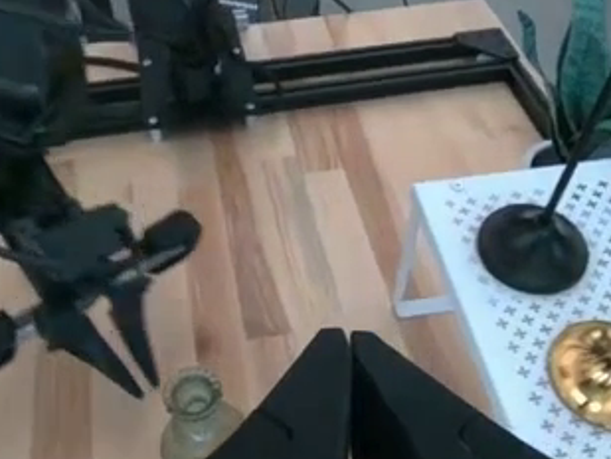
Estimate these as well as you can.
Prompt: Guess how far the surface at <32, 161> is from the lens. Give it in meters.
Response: Its depth is about 0.423 m.

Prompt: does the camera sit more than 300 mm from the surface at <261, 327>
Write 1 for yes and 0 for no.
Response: 1

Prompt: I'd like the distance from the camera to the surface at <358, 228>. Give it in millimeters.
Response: I'd estimate 625 mm.

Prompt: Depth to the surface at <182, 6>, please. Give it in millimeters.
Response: About 617 mm from the camera.

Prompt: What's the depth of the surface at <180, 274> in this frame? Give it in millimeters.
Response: The depth is 587 mm.

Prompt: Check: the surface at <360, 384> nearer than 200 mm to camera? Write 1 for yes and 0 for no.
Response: 1

